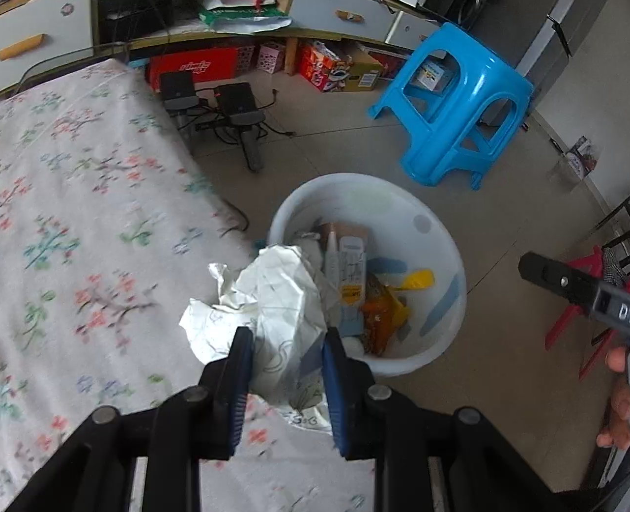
1. Which lies at the greater depth: the point at (424, 98) or the point at (295, 105)?
the point at (424, 98)
2. Which lies at the greater depth: the point at (250, 141) or the point at (372, 468)?
the point at (250, 141)
3. Which lies at the greater depth: the point at (91, 234) or the point at (484, 193)?
the point at (484, 193)
4. Please verify whether the lens is less than 6cm from the point at (164, 381). Reply YES or NO.
NO
